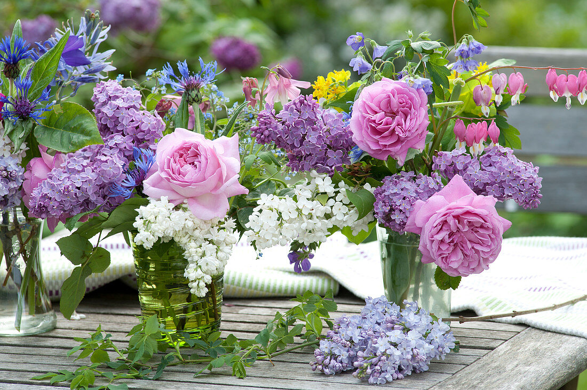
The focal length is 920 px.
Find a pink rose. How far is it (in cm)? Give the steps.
Location: (458, 228)
Edge pixels: (417, 201), (496, 257)
Apparent size = √((496 − 417)² + (257 − 201)²) = 97 px
Real size ≈ 8.8 cm
Distance from the camera = focal length × real size ÷ apparent size = 920 × 8.8 ÷ 97 = 83.5 cm
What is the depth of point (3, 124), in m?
0.915
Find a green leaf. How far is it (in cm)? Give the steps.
Location: (46, 68)
Edge pixels: (30, 99), (66, 30)
Apparent size = √((66 − 30)² + (99 − 30)²) = 78 px
Real size ≈ 7.7 cm
Distance from the camera = focal length × real size ÷ apparent size = 920 × 7.7 ÷ 78 = 90.8 cm
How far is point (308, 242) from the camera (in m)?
0.872
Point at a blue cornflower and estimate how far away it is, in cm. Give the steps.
Location: (189, 79)
Edge pixels: (159, 80), (215, 76)
Apparent size = √((215 − 159)² + (80 − 76)²) = 56 px
Real size ≈ 5.6 cm
Distance from the camera = focal length × real size ÷ apparent size = 920 × 5.6 ÷ 56 = 92.0 cm
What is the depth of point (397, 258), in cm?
95.2
